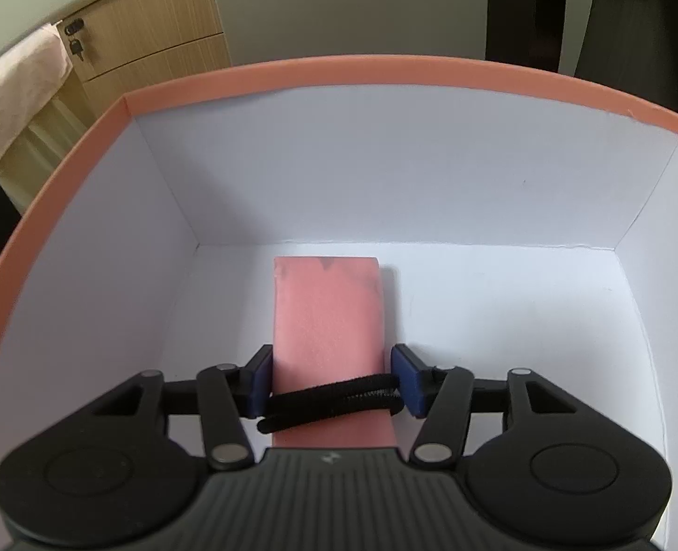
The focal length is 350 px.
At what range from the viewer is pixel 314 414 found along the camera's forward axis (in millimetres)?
107

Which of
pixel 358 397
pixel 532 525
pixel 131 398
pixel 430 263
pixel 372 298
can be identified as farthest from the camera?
pixel 430 263

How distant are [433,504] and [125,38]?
746 mm

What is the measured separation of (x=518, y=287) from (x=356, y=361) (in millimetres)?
105

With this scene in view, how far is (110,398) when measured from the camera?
7.1cm

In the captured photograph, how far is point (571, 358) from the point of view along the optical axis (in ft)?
0.50

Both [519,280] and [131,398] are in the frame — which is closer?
[131,398]

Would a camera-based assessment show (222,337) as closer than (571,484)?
No

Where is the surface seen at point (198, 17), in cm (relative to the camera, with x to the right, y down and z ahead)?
(-24.5, -45.7, 44.5)

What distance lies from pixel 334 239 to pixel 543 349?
133 mm

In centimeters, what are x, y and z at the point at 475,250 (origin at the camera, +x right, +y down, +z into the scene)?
(8.0, -1.5, 19.1)

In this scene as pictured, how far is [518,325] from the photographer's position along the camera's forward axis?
6.50 inches

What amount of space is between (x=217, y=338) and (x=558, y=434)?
16.5cm

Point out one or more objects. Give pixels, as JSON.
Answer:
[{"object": "shopping bag", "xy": [329, 336]}, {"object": "box", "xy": [243, 82]}]

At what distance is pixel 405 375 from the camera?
0.11m

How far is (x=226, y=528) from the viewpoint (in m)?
0.04

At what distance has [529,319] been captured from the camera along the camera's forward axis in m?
0.17

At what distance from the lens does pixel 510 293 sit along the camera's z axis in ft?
0.57
